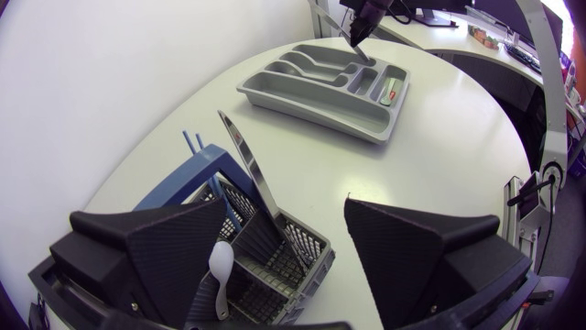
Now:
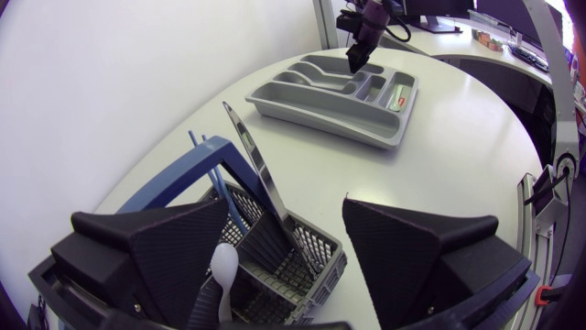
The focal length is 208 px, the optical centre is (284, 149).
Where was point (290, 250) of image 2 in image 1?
[281, 243]
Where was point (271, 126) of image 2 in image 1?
[262, 117]
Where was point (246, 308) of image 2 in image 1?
[241, 298]
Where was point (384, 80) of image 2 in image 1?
[376, 73]
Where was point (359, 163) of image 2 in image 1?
[349, 157]
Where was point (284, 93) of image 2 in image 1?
[275, 83]
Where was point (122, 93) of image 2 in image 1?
[112, 84]
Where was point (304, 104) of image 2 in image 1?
[295, 94]
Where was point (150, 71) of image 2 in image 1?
[141, 61]
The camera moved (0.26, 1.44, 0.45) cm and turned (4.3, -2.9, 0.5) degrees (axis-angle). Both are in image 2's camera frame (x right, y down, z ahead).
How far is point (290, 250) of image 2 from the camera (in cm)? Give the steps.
Match in image 1: (281, 243)
Lens distortion: too large to triangulate
Depth by eye ≈ 23.9 cm
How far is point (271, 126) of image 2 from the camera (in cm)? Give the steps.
Match in image 1: (262, 117)
Lens distortion: small
Corrected for the turn = (262, 117) rotated by (-4.3, 2.9, -0.5) degrees = (273, 133)
Disparity in y = 133 - 126 = 7 px, too small to triangulate
Depth by eye ≈ 47.2 cm
